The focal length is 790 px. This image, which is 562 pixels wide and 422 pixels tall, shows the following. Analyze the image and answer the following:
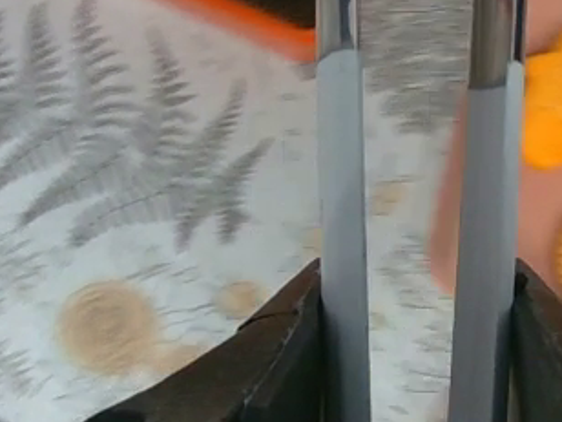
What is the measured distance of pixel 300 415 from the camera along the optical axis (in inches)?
4.14

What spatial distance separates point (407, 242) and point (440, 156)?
0.042m

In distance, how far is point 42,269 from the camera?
0.356m

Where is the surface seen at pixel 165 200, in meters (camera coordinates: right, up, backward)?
(-0.048, 0.005, -0.354)

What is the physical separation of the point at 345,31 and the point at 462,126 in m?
0.237

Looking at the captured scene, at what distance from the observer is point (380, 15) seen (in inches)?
13.72

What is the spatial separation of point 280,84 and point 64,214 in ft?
0.348

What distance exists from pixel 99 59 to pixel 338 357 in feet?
0.849

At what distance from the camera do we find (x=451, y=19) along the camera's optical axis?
1.141ft

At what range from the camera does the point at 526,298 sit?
116 millimetres

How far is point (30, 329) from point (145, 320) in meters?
0.047

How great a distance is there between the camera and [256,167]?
353mm

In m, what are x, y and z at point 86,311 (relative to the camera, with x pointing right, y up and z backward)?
(-0.080, -0.042, -0.357)

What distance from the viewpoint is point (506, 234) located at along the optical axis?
0.383 feet

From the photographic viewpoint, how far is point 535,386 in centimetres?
9.9

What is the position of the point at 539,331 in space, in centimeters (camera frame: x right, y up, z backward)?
(3.4, -1.6, -10.2)

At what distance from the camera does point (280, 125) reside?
1.154 ft
